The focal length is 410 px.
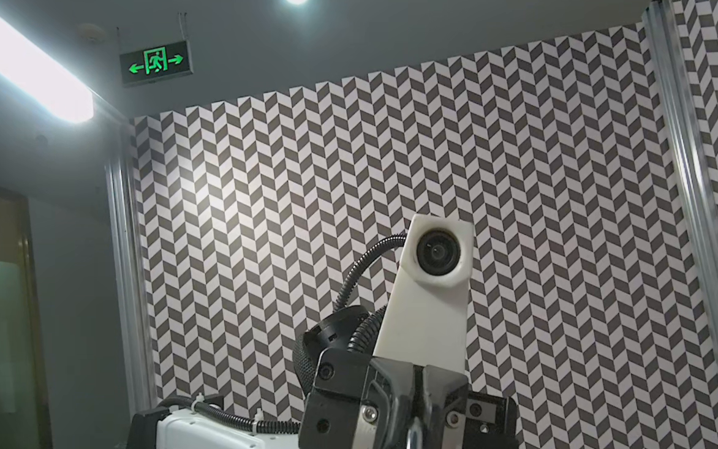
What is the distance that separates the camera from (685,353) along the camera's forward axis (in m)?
0.654

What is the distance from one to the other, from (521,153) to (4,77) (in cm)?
77.9

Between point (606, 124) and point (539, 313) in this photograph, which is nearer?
point (539, 313)

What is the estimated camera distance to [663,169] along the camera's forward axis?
71.9 cm

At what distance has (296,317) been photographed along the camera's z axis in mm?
711

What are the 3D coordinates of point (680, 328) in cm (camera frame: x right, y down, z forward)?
(54.8, 16.5, 66.3)

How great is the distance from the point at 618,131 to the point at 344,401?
0.759 metres

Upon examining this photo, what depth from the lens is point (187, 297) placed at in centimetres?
74.0

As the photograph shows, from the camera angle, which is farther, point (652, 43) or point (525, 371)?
point (652, 43)

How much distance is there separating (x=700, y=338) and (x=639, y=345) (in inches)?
4.00

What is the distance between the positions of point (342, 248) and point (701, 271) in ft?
2.009

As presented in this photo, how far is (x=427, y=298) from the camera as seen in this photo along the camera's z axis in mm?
203

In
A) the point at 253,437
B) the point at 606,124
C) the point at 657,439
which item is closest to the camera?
the point at 253,437

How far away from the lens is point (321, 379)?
7.27 inches

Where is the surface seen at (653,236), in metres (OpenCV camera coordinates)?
(0.510, 0.022, 0.698)

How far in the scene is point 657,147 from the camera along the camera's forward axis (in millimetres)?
727

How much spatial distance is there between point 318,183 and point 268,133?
13.1 centimetres

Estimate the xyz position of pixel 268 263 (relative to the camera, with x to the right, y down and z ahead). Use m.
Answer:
(-0.161, 0.072, 0.739)

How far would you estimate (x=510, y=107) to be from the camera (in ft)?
2.509

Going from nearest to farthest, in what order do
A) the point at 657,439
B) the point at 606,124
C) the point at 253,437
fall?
the point at 253,437, the point at 657,439, the point at 606,124

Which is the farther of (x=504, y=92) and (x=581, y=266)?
(x=504, y=92)

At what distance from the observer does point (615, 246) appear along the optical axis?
70.1 cm

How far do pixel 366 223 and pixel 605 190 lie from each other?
419 mm
